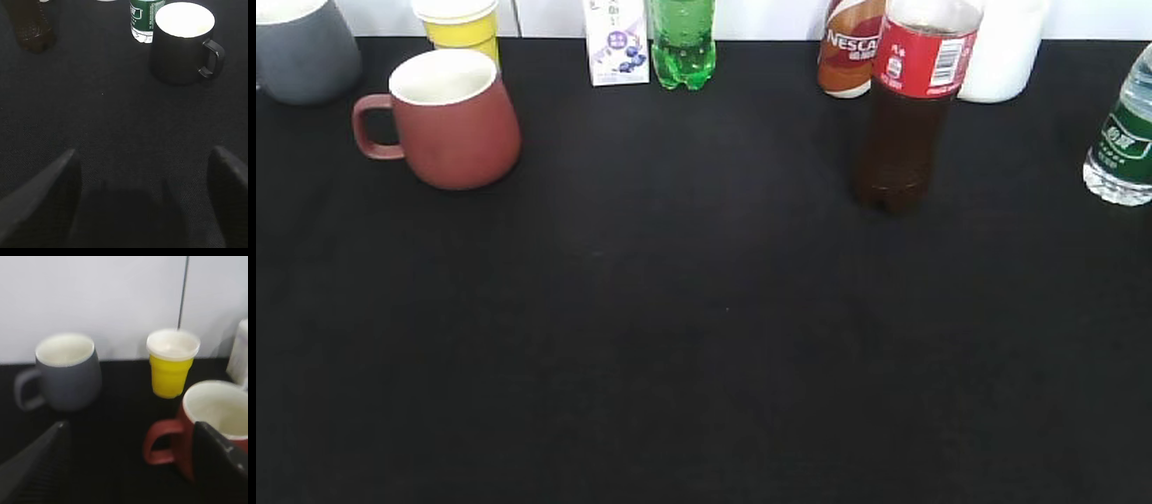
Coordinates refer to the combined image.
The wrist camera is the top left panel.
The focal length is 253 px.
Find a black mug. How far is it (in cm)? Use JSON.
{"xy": [184, 43], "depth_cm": 30.4}
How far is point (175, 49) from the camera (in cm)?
31.3
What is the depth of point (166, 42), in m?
0.312
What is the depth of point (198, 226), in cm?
24.6
